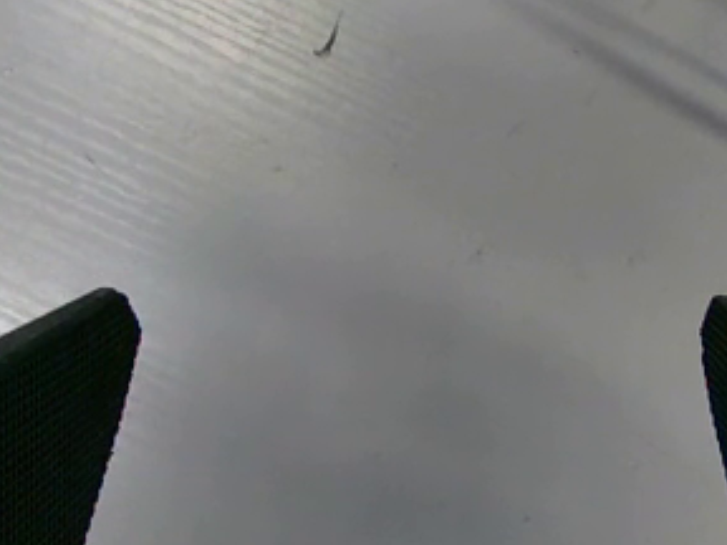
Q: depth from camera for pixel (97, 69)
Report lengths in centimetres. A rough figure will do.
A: ~29 cm
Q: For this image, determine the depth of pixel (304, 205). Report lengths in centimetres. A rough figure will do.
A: ~30 cm
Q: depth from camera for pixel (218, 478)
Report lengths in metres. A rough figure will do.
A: ~0.31 m
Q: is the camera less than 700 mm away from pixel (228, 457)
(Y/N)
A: Y
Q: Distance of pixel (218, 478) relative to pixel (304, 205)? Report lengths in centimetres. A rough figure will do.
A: ~9 cm
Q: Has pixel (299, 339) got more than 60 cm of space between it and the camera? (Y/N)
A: N
